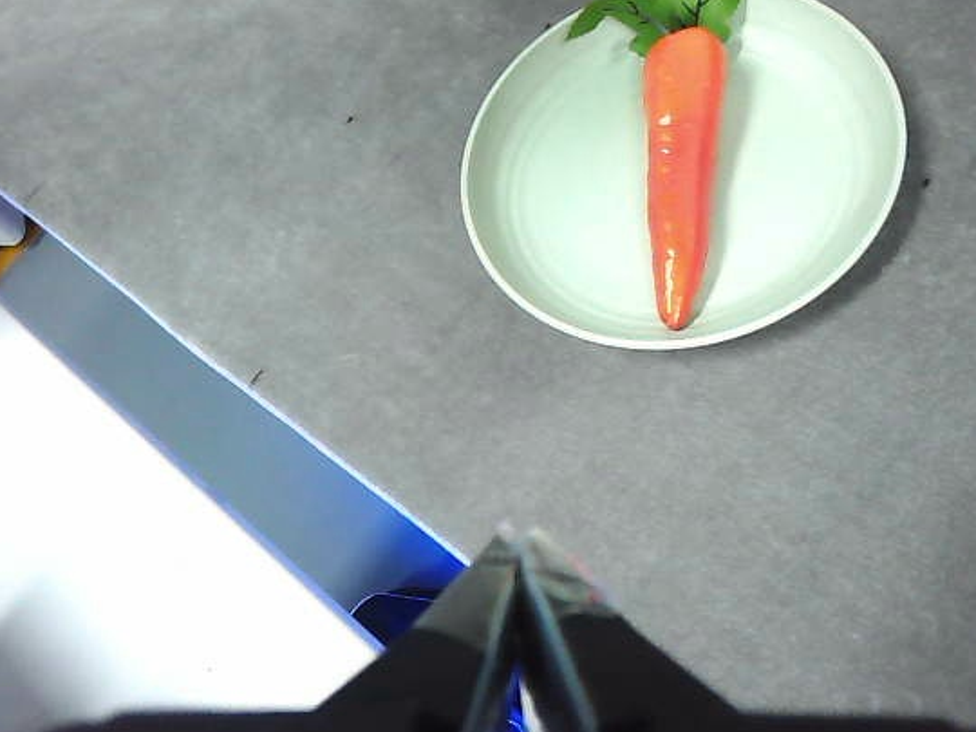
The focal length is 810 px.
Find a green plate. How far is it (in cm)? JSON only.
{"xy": [552, 181], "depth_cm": 41.3}
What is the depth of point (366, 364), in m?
0.40
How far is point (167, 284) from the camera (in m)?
0.45
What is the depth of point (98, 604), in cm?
38.9
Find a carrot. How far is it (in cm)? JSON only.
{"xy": [685, 167], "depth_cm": 36.0}
